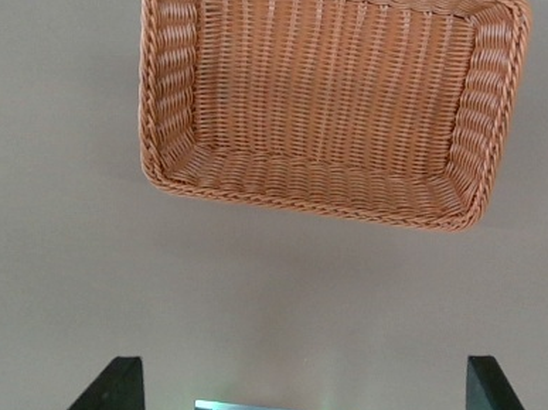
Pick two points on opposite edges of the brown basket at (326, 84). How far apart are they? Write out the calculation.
True size ≈ 33.8 cm
Opposite edges: (141, 56), (510, 107)
Size in pixels = √((510 − 141)² + (107 − 56)²) = 373 px
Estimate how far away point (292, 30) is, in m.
0.540
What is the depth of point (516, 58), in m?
0.495
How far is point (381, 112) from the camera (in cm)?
57.0
